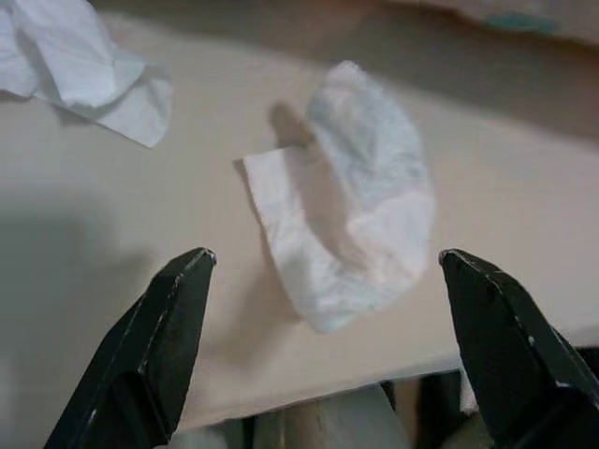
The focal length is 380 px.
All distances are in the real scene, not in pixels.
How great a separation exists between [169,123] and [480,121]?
0.187 m

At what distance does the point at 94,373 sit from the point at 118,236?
15.7cm

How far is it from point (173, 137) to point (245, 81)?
0.056 m

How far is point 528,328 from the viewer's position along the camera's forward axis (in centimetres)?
7.2

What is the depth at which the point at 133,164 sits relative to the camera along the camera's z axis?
220mm

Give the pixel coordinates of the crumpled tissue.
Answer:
(351,200)

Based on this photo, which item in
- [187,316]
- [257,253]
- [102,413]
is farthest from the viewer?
[257,253]

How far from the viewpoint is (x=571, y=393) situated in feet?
0.204

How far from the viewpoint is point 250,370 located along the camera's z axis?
0.675 ft

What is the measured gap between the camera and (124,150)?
0.222 meters

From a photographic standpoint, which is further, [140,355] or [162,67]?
[162,67]

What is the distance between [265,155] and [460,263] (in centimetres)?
14.0

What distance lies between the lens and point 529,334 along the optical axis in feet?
0.234

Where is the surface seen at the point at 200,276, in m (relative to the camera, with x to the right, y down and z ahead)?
(-0.026, 0.014, 0.098)

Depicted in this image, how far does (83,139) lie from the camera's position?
22.1cm

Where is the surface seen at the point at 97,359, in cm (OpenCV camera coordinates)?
(-3.6, 2.5, 6.8)

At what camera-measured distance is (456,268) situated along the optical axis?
103 millimetres

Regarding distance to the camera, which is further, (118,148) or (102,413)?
(118,148)
